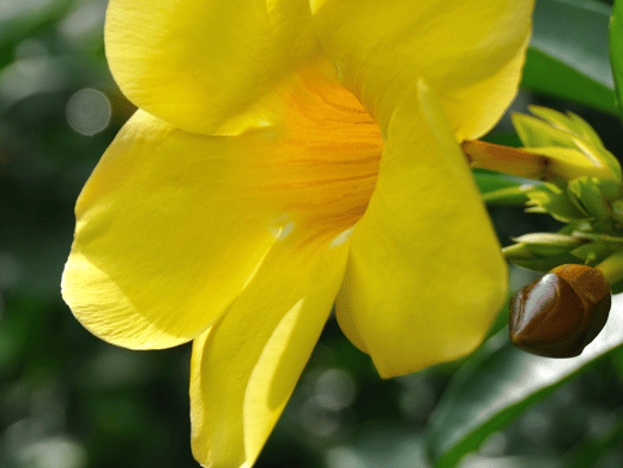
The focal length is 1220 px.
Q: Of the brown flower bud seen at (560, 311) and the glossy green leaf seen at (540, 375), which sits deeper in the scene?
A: The glossy green leaf.
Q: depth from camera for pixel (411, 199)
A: ~0.148 m.
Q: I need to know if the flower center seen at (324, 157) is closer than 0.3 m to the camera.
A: Yes.
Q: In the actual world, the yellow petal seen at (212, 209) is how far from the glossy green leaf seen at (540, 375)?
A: ~0.070 m.
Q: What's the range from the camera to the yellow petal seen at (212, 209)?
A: ~0.181 m.
